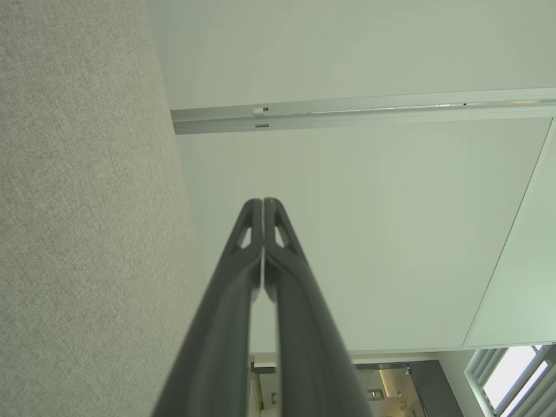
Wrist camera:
- What's the distance to the surface at (33, 364) from the camera position? A rough figure will do. Reply in plain English.
- The surface at (33, 364) sits about 18 centimeters away.
- How far off is the surface at (168, 226) from whoever took this picture? A rough figure will do. Reply in plain English.
- 39 centimeters, roughly.
- The surface at (516, 206) and the surface at (544, 311): which of them is farther from the lens? Reply in plain English.
- That's the surface at (544, 311).
- Distance from camera: which is greater, the surface at (450, 244) or the surface at (189, 11)? Reply in plain English.
- The surface at (450, 244) sits farther back.
